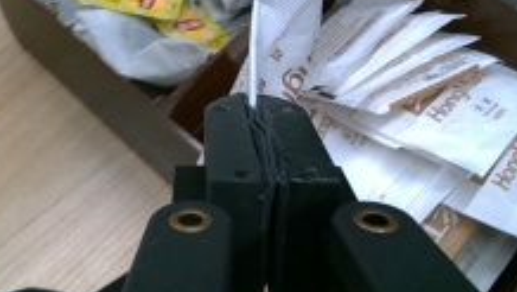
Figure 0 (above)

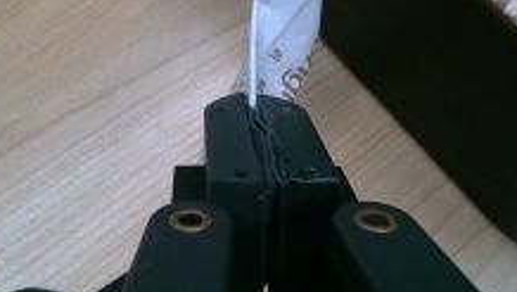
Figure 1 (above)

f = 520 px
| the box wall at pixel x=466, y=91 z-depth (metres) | 0.15 |
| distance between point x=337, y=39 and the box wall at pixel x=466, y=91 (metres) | 0.05 |
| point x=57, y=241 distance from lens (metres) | 0.15 |
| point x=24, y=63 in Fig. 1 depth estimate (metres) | 0.16 |
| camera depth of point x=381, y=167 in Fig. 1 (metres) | 0.18 |
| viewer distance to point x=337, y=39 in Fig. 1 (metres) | 0.18 |
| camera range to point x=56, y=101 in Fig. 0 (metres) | 0.22 |
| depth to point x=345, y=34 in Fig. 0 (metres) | 0.21 |
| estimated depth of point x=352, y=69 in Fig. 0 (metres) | 0.20 |
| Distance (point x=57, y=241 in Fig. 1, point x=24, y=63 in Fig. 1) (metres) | 0.06 |
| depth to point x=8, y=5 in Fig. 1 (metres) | 0.17 |
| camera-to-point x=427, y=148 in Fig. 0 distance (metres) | 0.18 |
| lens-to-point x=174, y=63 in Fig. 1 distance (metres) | 0.17 |
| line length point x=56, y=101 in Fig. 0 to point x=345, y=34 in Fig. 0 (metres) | 0.13 |
